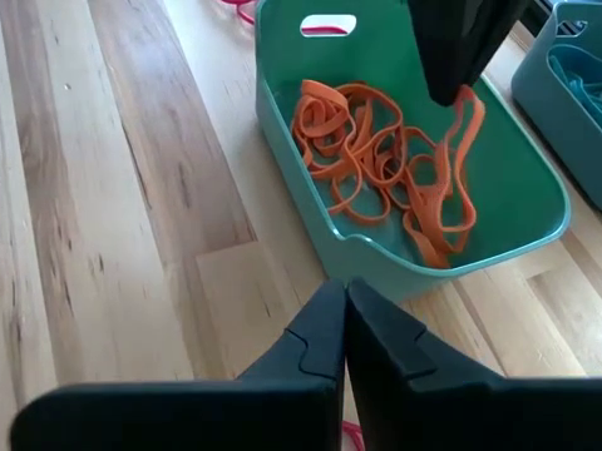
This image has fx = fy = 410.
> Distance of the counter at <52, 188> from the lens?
17.7 cm
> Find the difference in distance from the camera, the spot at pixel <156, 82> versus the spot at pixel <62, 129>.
3.0 cm
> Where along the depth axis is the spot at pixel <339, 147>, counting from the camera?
21.5 cm
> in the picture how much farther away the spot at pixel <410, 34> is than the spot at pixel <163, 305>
6.1 cm
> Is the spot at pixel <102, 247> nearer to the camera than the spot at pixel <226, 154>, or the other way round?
the spot at pixel <102, 247>
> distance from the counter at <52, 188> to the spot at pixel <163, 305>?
7.2 cm
